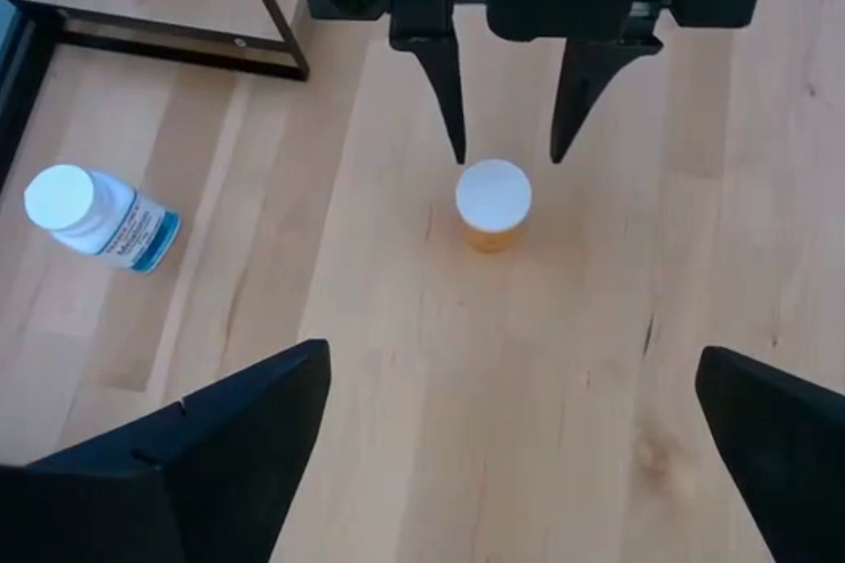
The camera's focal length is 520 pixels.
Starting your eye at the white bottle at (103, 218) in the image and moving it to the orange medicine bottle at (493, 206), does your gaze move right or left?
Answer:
right
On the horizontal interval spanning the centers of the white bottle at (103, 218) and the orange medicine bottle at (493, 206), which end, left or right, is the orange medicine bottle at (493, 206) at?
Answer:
right
